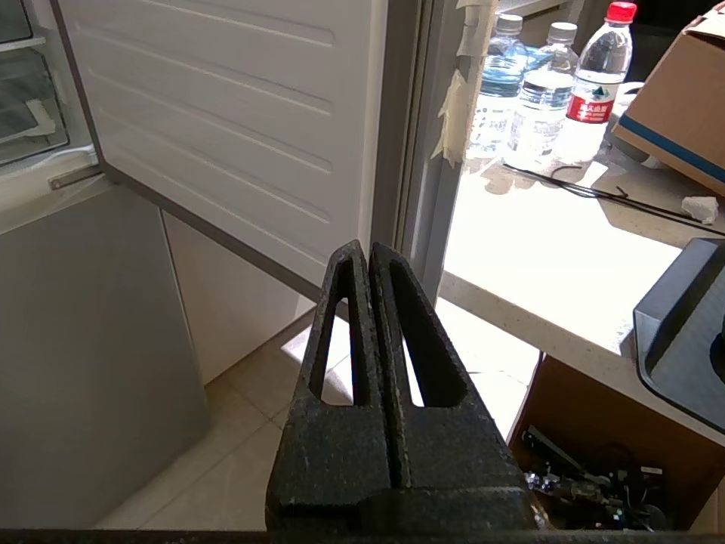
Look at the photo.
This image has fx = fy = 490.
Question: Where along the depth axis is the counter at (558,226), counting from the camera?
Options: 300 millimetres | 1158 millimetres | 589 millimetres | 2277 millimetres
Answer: 589 millimetres

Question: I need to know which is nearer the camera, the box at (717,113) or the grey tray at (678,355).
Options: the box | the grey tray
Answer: the grey tray

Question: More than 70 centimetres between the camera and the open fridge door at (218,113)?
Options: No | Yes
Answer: No

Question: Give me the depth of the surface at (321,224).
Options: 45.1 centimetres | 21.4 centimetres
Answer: 45.1 centimetres

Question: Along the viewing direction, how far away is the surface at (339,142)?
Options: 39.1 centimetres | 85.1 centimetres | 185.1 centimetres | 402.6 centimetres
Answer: 39.1 centimetres

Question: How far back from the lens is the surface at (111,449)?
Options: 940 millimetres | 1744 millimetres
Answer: 940 millimetres

